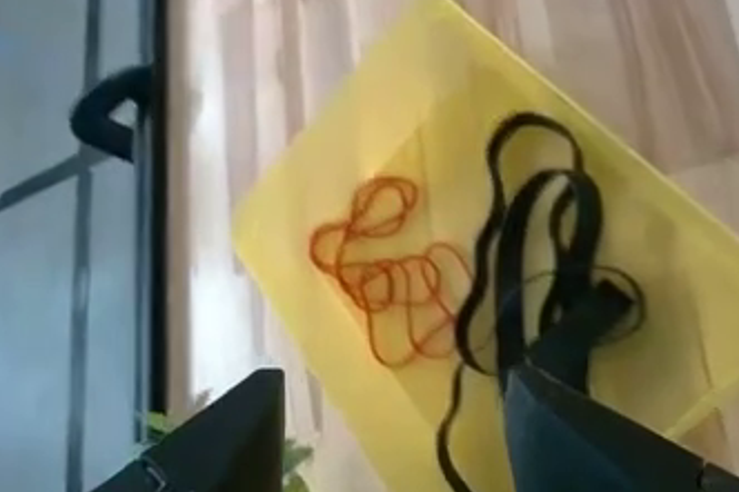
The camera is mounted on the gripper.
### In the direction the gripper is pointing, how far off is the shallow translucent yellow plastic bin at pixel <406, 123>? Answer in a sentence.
The fingertips would draw even with the shallow translucent yellow plastic bin at pixel <406, 123> after a forward move of 354 millimetres.

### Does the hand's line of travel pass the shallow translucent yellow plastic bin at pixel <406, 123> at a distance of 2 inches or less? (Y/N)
Y.

